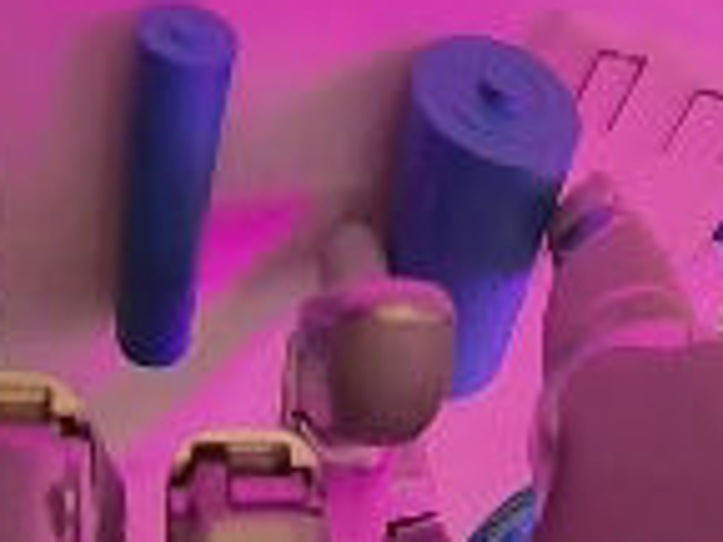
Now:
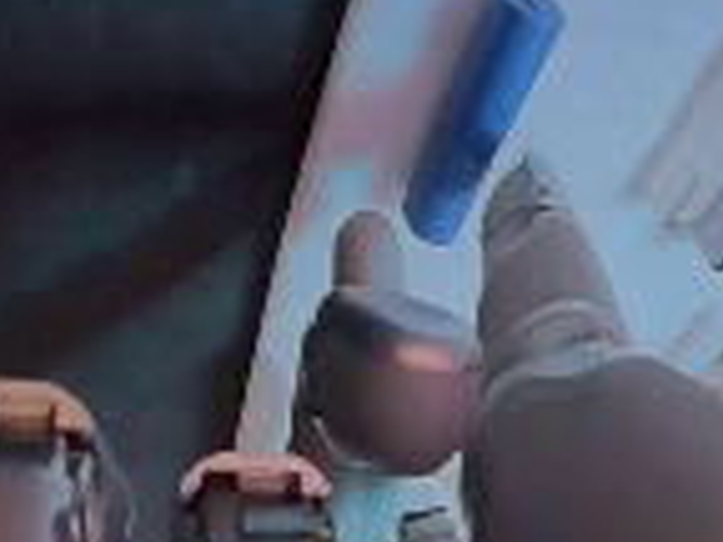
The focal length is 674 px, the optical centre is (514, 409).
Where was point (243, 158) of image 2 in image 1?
out of view
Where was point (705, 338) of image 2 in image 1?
hidden
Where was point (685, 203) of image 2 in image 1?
hidden
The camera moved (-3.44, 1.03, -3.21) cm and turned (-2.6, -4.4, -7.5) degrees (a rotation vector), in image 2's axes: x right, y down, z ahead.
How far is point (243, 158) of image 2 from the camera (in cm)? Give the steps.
Same point in image 1: out of view, so can't triangulate
Depth ≈ 12.9 cm
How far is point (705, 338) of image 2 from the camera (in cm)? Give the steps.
Same point in image 1: hidden, so can't triangulate
Depth ≈ 33.8 cm
